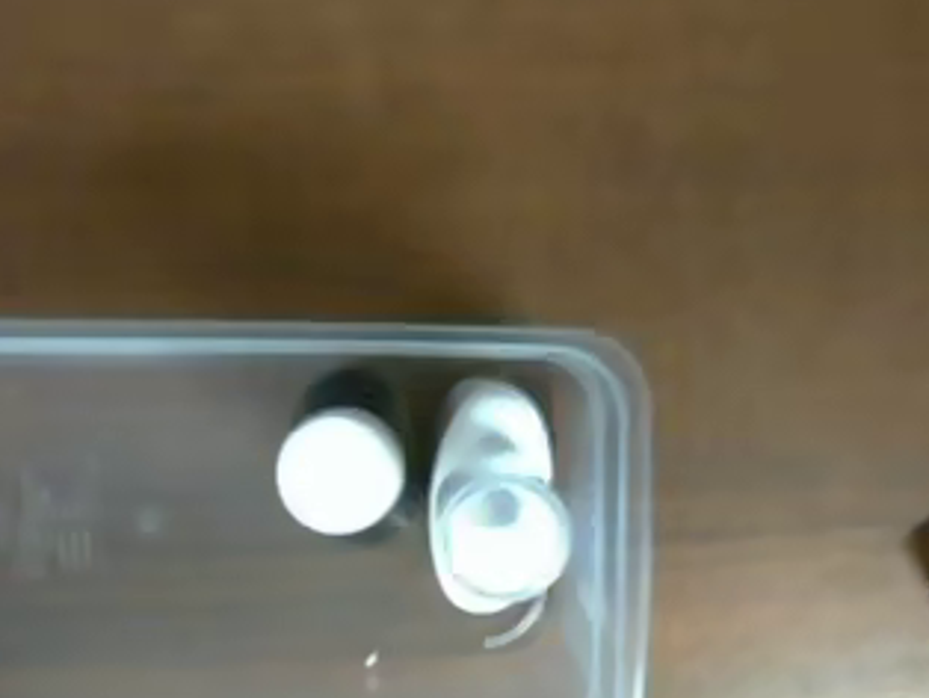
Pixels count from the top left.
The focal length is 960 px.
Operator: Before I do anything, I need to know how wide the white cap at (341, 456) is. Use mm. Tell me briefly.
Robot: About 31 mm.
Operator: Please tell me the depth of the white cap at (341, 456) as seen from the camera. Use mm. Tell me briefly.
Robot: Looks like 235 mm.
